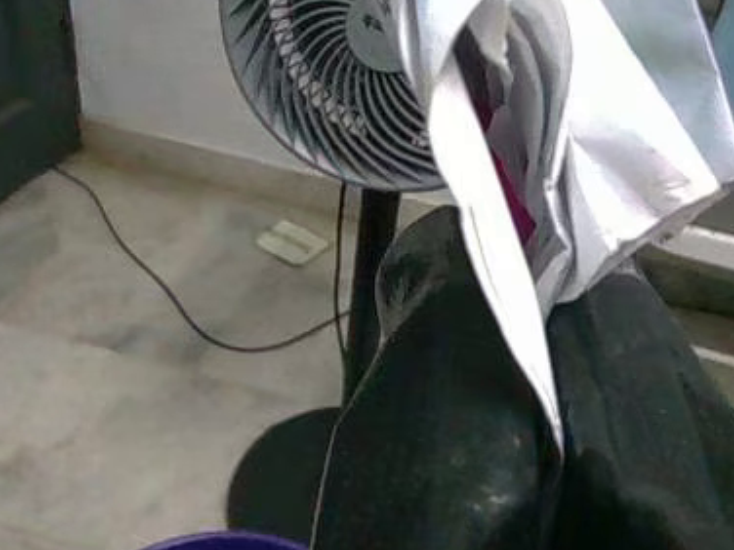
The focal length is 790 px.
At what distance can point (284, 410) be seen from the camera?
110.3cm

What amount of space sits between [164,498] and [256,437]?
5.19 inches

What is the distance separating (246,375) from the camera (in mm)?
1144

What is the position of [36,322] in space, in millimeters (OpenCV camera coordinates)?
(-468, 65, 1193)

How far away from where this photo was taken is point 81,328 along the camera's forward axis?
3.903ft

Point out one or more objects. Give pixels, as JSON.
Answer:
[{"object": "crumpled white wrapper", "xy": [528, 47]}]

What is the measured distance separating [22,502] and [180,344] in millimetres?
286

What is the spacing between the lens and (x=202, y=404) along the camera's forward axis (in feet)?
3.61

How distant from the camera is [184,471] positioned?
40.35 inches

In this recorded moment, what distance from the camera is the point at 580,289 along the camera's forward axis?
0.07 meters

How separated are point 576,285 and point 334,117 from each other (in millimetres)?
554

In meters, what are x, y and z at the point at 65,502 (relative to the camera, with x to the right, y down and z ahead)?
(-0.348, 0.262, 0.988)

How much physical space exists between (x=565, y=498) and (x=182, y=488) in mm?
1003

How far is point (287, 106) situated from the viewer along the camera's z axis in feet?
1.99

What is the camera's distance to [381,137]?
0.60m
